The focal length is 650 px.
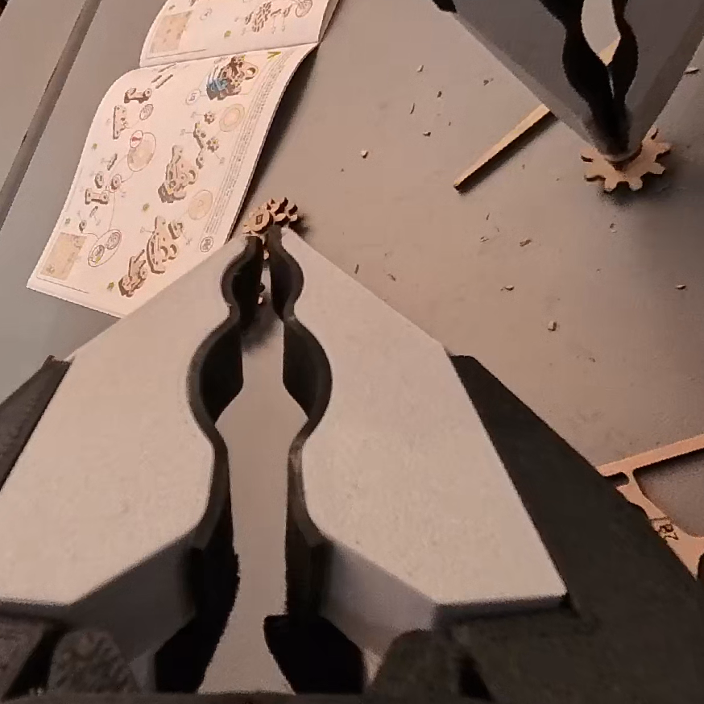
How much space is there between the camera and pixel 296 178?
0.269m

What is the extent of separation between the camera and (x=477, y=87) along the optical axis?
0.240 m

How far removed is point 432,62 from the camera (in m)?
0.255

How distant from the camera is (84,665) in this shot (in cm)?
5.9

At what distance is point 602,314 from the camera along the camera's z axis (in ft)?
0.623

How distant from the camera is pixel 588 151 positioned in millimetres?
204

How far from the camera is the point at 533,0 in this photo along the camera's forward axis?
0.147 meters

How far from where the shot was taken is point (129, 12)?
0.410 m

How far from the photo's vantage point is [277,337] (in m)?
0.242
